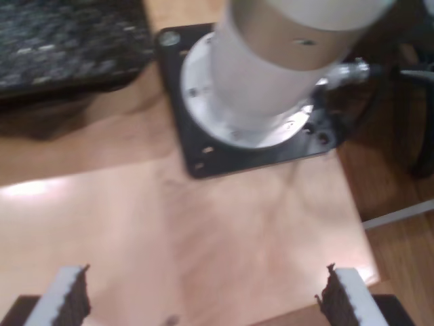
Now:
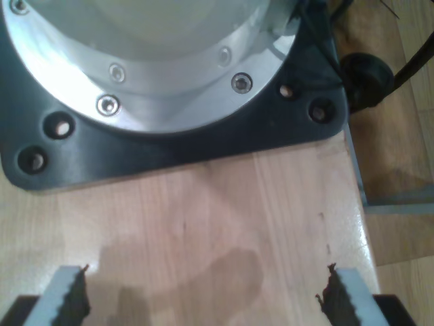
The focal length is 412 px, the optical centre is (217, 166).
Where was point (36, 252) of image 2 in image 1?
[202, 207]
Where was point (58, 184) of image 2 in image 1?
[211, 174]
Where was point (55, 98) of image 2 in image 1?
[212, 134]
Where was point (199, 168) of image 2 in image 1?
[271, 166]
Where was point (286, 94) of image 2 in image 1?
[307, 131]
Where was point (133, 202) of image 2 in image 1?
[243, 183]
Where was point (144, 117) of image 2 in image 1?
[250, 141]
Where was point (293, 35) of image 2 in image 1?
[312, 105]
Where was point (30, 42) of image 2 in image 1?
[201, 110]
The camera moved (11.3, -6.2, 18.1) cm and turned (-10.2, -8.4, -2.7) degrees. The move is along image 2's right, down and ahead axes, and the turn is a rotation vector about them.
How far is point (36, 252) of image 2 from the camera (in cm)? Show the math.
Match in image 1: (202, 207)
Lens distortion: small
Corrected for the turn = (202, 207) rotated by (10.2, 8.4, 2.7) degrees = (263, 134)
Disparity in x = 263 − 36 = 227 px
Pixels from centre = 263 − 217 = 46 px
Depth = (focal length × move right − pixels from centre × move ahead) ÷ disparity = (412 × 11.3 − 46 × 18.1) ÷ 227 = (4655.6 − 832.6) ÷ 227 = 3823 ÷ 227 = 16.8 cm
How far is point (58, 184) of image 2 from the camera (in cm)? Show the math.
Match in image 1: (211, 174)
Lens distortion: small
Corrected for the turn = (211, 174) rotated by (10.2, 8.4, 2.7) degrees = (274, 101)
Disparity in x = 274 − 58 = 216 px
Pixels from centre = 274 − 217 = 57 px
Depth = (focal length × move right − pixels from centre × move ahead) ÷ disparity = (412 × 11.3 − 57 × 18.1) ÷ 216 = (4655.6 − 1031.7) ÷ 216 = 3623.9 ÷ 216 = 16.8 cm
